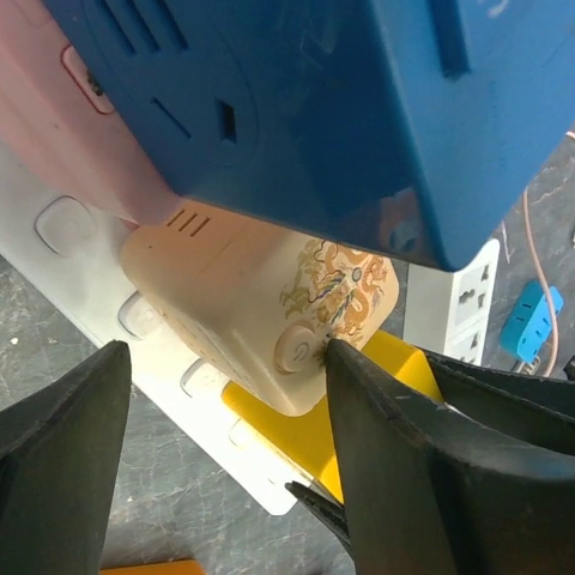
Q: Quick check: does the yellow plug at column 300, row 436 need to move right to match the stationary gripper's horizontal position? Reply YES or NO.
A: NO
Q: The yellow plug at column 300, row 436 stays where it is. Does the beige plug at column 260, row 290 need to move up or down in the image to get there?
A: down
